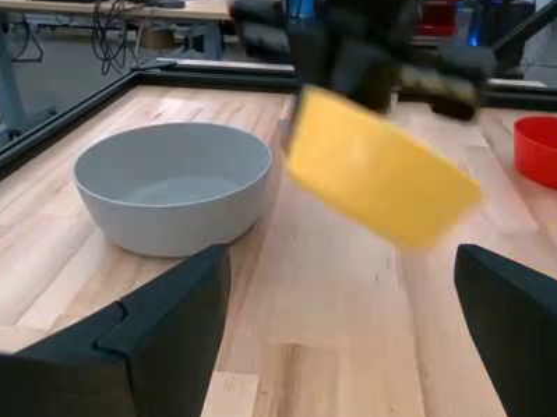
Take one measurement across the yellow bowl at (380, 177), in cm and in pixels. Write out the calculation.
Physical size ≈ 4.3 cm
Opposite edges: (347, 215), (400, 130)
Size in pixels = √((400 - 347)² + (215 - 130)²) = 100 px
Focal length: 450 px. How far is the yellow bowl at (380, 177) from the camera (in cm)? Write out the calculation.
Depth = focal length × physical size / size in pixels = 450 × 4.3 / 100 = 19.4 cm
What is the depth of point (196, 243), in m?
0.336
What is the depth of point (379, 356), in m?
0.276
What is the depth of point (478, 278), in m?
0.096
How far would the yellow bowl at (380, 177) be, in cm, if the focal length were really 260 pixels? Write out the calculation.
Depth = focal length × physical size / size in pixels = 260 × 4.3 / 100 = 11.2 cm
